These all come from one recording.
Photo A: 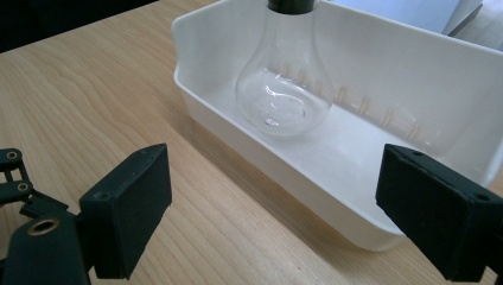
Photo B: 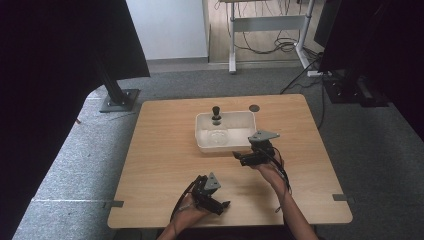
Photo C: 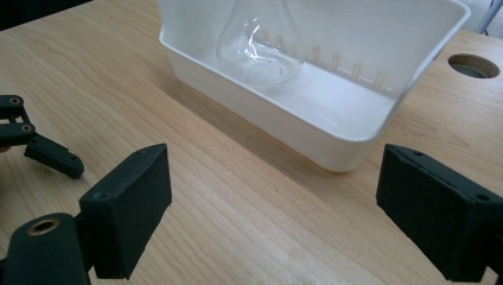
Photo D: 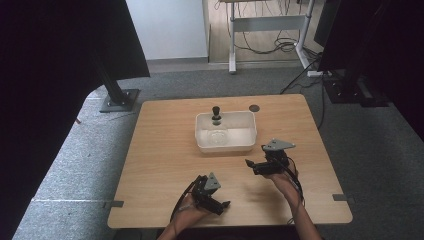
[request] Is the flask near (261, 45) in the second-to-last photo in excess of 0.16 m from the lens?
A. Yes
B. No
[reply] A. Yes
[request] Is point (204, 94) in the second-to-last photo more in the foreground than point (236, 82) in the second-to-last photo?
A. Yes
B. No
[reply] B. No
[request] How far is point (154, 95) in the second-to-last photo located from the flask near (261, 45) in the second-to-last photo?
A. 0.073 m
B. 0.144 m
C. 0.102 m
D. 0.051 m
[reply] B. 0.144 m
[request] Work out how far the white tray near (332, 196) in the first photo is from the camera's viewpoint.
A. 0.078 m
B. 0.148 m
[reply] B. 0.148 m
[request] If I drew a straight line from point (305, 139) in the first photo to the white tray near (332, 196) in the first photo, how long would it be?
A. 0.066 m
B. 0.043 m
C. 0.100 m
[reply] C. 0.100 m
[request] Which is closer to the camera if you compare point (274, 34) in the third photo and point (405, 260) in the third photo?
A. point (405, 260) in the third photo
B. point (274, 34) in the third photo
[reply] A. point (405, 260) in the third photo
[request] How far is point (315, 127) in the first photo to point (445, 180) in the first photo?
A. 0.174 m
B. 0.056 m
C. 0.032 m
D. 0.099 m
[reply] A. 0.174 m
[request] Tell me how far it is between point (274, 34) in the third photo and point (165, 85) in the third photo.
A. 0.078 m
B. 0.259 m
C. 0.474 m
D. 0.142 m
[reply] D. 0.142 m
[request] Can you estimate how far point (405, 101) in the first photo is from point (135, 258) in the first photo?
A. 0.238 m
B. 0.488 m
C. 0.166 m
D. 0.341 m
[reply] A. 0.238 m
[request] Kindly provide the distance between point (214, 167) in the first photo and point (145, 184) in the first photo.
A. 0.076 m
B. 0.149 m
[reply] B. 0.149 m
